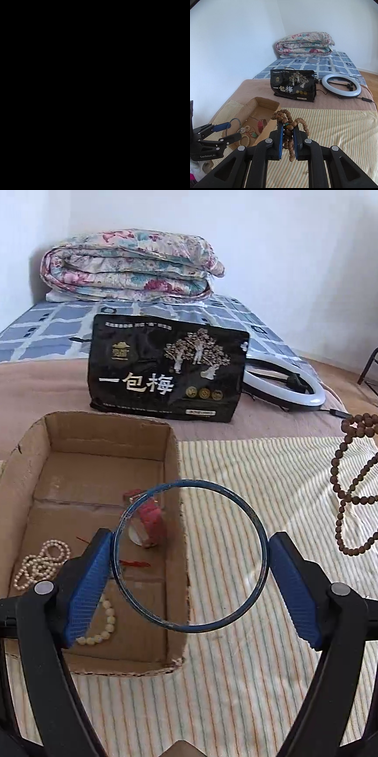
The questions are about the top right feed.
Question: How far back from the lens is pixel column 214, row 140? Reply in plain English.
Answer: Looks like 13.0 inches.

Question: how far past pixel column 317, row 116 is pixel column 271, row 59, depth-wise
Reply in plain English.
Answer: Pixel column 271, row 59 is farther by 30.3 inches.

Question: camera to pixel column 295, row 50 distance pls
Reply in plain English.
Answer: 41.4 inches.

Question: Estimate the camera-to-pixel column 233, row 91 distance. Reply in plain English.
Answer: It's about 26.7 inches away.

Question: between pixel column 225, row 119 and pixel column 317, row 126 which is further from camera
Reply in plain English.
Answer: It would be pixel column 225, row 119.

